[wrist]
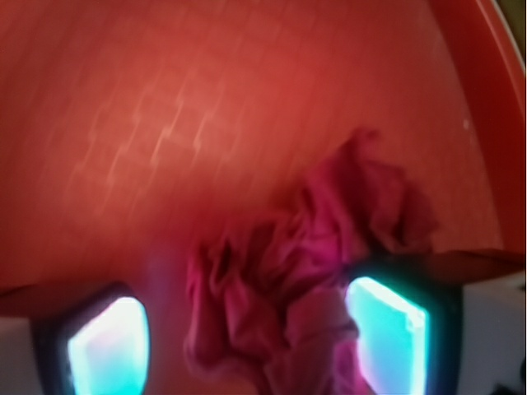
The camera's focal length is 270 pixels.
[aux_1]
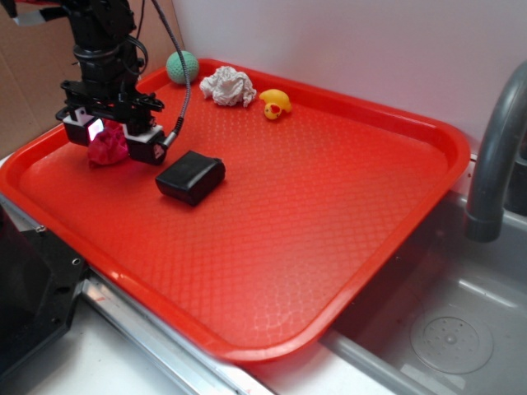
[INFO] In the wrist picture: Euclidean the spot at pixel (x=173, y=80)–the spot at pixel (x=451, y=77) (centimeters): 10
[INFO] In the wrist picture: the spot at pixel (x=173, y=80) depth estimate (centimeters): 8
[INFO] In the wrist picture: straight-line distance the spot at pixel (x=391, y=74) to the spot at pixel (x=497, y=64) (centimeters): 4
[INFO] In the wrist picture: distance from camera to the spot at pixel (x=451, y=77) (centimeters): 9
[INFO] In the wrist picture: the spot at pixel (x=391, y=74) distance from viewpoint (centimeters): 9
